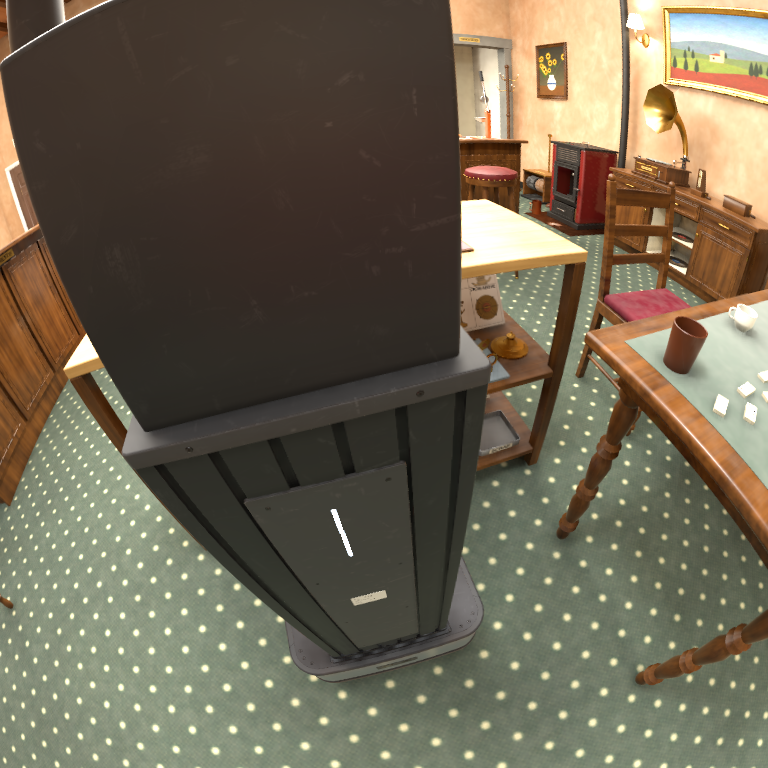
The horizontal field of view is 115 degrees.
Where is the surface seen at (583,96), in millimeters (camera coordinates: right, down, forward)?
(2217, -3195, 2982)

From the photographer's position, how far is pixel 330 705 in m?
0.766

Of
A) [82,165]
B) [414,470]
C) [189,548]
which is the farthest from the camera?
[189,548]

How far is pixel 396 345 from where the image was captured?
233 mm

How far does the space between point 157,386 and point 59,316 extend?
2.955 metres

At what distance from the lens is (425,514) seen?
34.1cm

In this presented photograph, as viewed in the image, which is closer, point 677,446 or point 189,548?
point 677,446

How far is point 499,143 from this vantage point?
2.370 metres

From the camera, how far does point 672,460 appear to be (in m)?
1.229

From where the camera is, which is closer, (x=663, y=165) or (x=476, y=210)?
(x=476, y=210)

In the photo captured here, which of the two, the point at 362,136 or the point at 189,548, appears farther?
the point at 189,548

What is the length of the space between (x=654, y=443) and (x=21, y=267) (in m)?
3.674

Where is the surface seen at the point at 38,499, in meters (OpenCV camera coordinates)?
(-1.763, 0.589, 1.317)

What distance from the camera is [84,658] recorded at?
2.578 ft

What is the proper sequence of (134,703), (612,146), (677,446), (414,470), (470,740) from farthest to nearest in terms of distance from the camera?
(612,146) → (134,703) → (470,740) → (677,446) → (414,470)

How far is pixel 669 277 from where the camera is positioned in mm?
2457

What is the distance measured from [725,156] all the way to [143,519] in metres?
4.416

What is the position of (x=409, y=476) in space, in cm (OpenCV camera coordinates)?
(2.1, 7.5, 30.4)

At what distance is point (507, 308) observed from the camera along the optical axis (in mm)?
2189

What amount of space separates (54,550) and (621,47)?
559.0cm

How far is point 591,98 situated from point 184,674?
17.478 feet

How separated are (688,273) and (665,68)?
1927mm

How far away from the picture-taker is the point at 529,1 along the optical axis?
2820 millimetres
